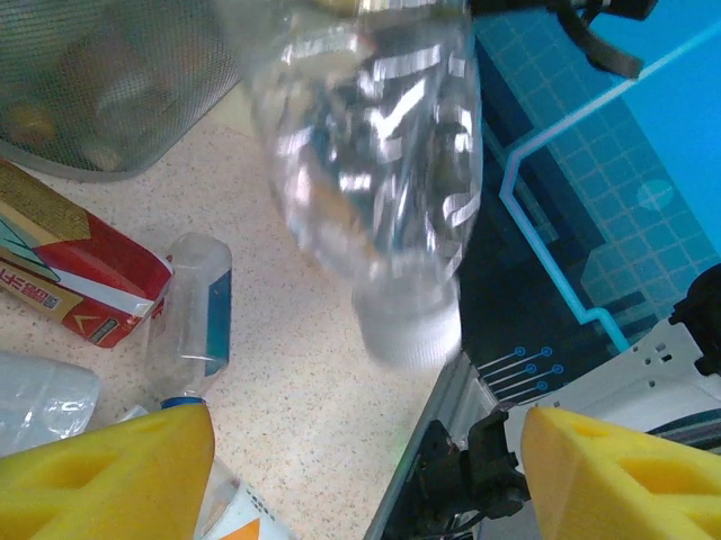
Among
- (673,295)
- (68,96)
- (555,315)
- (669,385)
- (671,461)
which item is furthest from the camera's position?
(555,315)

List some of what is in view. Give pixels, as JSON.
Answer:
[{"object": "hanging bottle", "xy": [372, 158]}]

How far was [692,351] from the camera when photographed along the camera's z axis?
0.32m

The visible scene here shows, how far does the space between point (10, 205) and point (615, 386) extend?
17.72 inches

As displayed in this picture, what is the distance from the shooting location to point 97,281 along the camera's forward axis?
0.28 meters

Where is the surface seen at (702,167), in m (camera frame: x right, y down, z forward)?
(0.450, -0.135, 0.571)

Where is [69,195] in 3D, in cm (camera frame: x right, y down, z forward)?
(-24.0, -6.1, 35.8)

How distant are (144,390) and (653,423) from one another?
1.312 feet

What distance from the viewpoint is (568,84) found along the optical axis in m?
0.61

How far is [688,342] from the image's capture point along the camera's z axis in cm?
32.1

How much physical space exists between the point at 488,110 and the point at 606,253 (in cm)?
27.9

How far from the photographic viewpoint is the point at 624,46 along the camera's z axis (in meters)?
0.53

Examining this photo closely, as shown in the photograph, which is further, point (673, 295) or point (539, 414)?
point (673, 295)

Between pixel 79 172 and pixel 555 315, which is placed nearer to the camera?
pixel 79 172

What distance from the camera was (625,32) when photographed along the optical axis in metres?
0.52

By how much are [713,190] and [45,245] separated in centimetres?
73.1

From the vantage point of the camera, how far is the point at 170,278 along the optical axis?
31.7 centimetres

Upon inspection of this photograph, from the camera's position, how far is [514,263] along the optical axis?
2.339 feet
